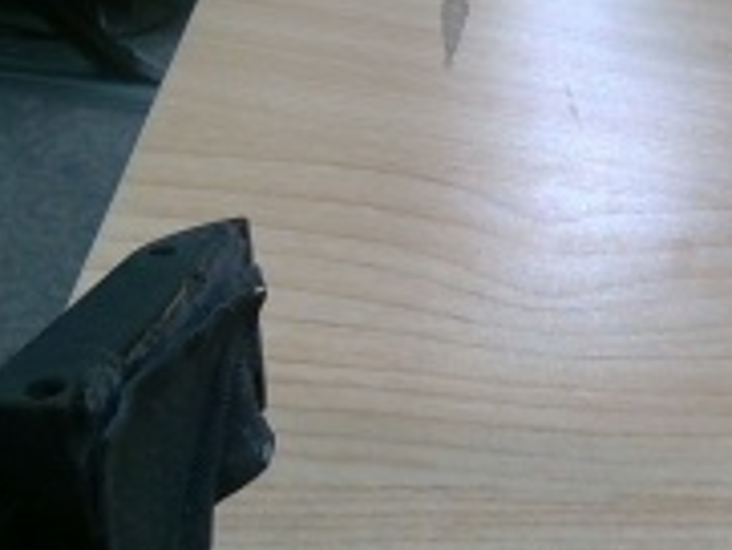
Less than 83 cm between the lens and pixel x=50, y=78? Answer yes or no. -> No
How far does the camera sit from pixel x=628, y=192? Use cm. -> Approx. 21.2 cm
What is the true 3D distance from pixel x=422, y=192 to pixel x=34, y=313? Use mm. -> Approx. 961 mm
